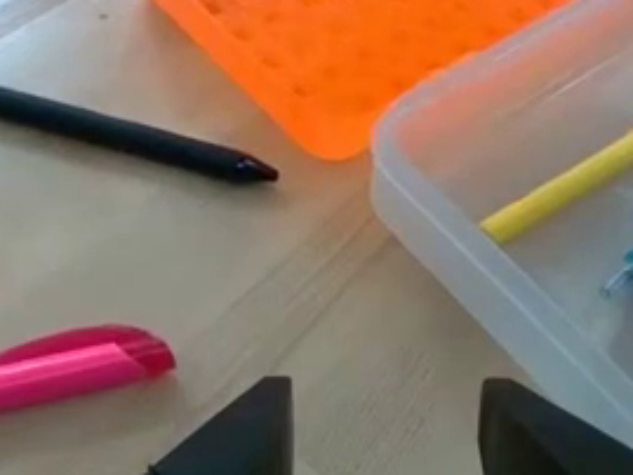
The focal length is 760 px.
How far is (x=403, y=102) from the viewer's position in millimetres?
233

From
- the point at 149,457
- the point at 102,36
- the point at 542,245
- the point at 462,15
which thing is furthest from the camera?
the point at 462,15

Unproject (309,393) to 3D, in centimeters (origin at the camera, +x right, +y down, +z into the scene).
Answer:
(-0.2, 4.4, 21.2)

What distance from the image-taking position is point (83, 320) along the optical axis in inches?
8.53

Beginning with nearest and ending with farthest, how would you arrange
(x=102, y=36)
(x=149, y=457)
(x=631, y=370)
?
(x=149, y=457), (x=631, y=370), (x=102, y=36)

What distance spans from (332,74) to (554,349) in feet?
0.438

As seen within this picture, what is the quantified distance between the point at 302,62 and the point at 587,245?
0.120m

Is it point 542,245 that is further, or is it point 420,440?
point 542,245

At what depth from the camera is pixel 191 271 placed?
0.755 ft

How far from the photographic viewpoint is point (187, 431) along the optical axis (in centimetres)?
20.2

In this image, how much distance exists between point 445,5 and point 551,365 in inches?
6.43

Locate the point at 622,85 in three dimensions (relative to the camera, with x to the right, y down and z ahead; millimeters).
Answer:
(118, -58, 295)

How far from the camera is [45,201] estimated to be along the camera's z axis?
239 millimetres

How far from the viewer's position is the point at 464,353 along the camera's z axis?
0.225 meters

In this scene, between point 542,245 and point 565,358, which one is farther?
point 542,245

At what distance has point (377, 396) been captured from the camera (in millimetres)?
213

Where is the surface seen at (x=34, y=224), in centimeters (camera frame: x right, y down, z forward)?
(-8.6, -0.4, 23.3)

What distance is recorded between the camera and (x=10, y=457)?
192 mm

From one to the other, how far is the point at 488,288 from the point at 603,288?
2.16 inches

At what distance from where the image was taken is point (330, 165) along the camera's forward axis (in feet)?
0.854

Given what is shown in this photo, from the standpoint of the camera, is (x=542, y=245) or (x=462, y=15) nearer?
(x=542, y=245)

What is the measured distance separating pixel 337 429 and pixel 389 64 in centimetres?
14.4

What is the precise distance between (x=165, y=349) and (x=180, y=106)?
9.8cm
